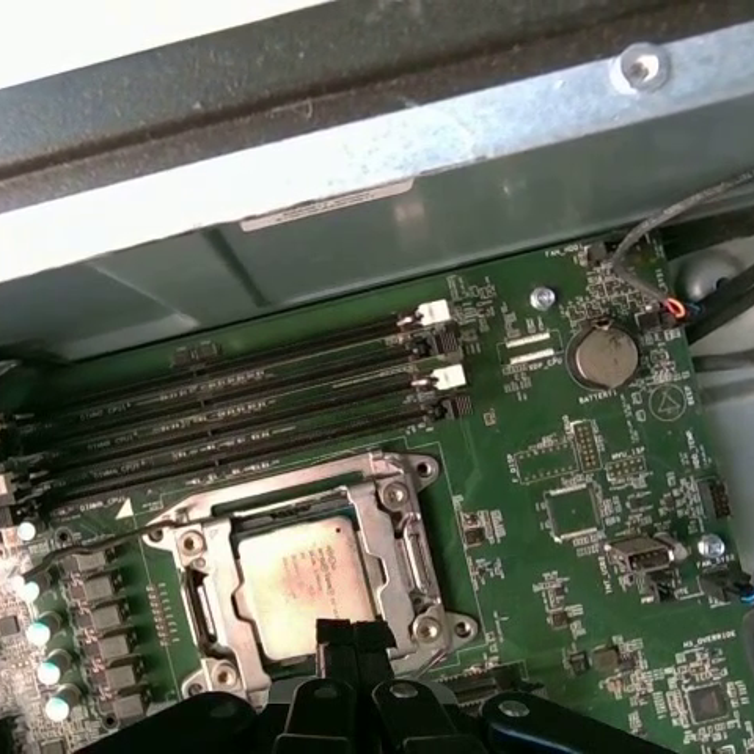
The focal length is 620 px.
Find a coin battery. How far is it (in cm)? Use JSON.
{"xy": [602, 354], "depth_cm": 20.2}
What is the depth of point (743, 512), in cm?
22.0
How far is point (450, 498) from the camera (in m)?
0.209
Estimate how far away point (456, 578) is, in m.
0.209
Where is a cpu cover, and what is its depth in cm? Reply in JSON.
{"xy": [398, 550], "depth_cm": 20.3}
